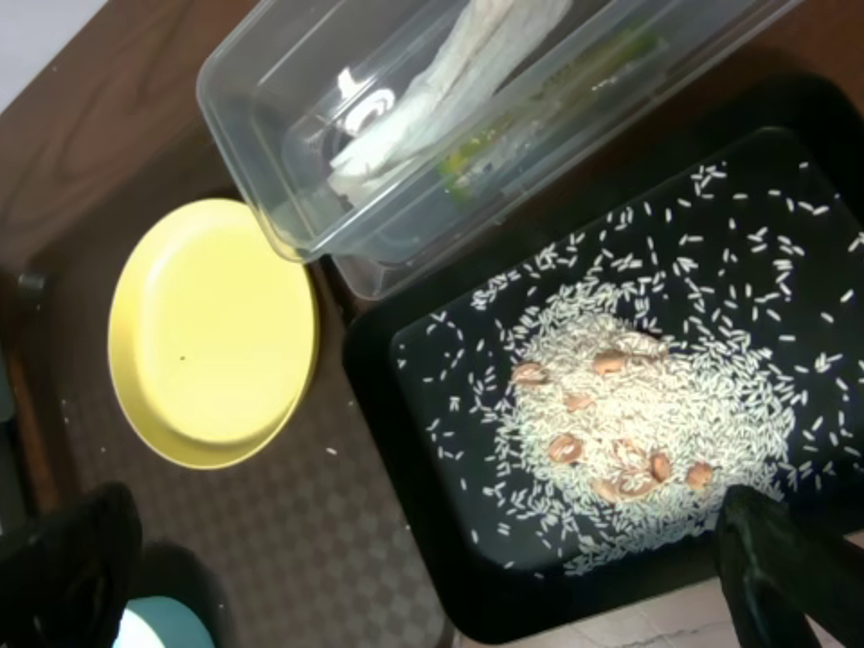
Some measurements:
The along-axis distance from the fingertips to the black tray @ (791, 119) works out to 22.0 centimeters.
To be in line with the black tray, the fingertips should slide 17.5 centimeters right.
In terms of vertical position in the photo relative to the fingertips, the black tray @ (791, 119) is further up.
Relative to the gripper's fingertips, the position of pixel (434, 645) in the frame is lower.
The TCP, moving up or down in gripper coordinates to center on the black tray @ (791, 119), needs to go 4.4 centimeters up.
